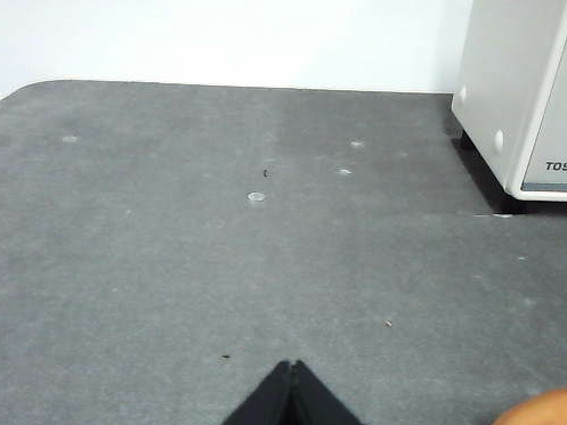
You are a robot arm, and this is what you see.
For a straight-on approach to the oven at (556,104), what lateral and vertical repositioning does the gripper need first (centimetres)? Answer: Move 18.4 centimetres to the right and 5.5 centimetres up to align with the oven at (556,104).
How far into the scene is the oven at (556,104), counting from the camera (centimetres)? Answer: The camera is 36.3 centimetres from the oven at (556,104).
